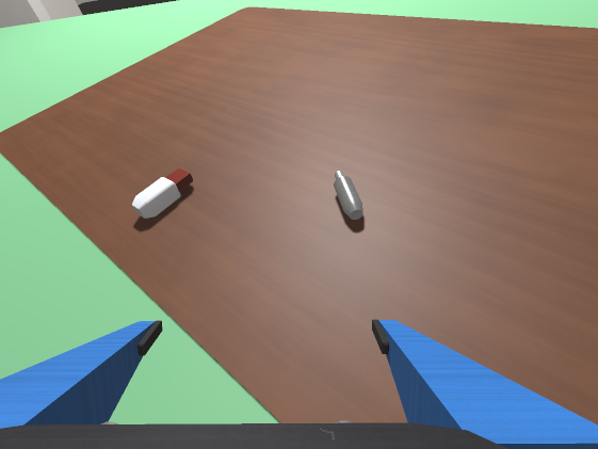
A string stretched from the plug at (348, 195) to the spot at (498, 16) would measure 12.1 inches.
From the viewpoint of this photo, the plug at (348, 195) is 8.5 inches away.
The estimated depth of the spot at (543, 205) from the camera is 7.9 inches.
